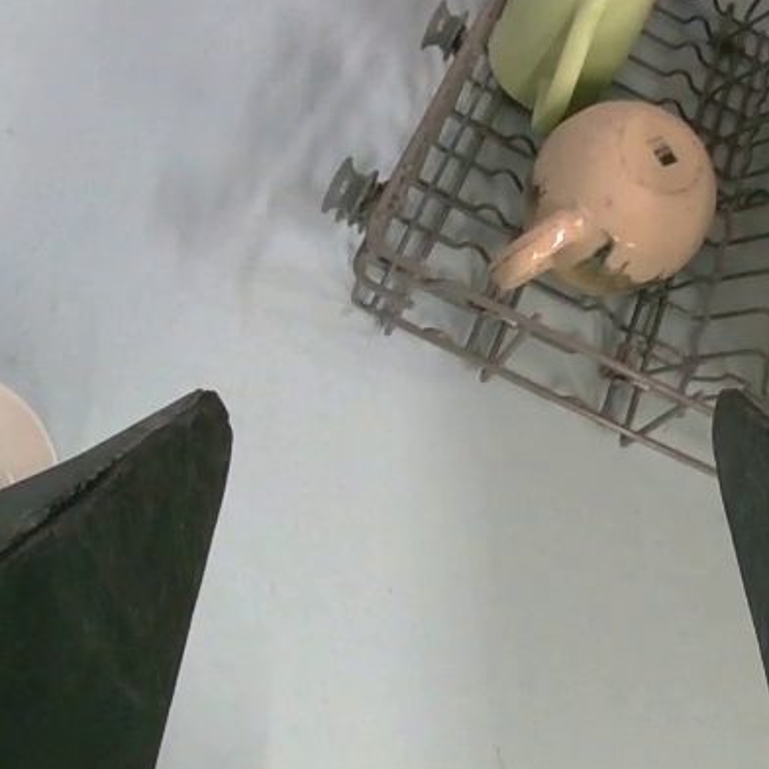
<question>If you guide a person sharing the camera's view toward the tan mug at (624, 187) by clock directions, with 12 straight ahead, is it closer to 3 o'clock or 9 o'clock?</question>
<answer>3 o'clock</answer>
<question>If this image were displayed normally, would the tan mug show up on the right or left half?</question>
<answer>right</answer>
